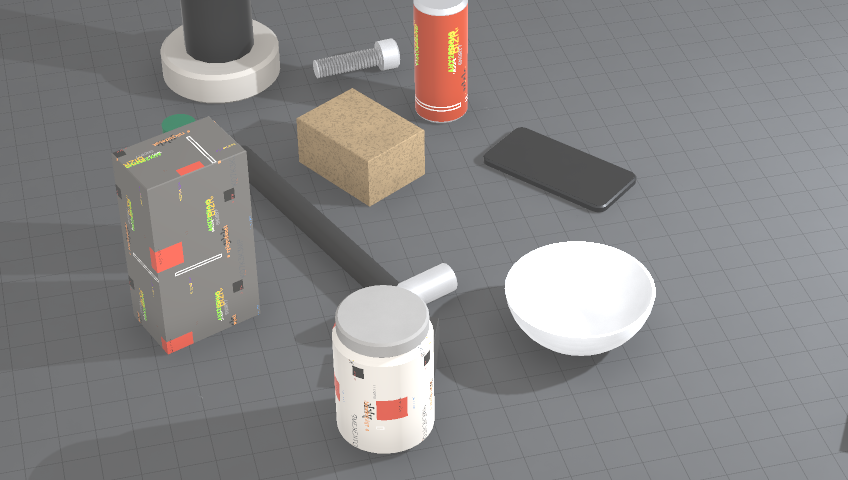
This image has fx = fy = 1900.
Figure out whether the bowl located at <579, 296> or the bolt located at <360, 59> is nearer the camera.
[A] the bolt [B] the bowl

[B]

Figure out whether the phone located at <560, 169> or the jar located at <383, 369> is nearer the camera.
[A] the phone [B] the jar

[B]

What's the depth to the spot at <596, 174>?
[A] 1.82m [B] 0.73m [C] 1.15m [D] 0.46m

[A]

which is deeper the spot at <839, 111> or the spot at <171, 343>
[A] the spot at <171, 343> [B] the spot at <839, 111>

[B]

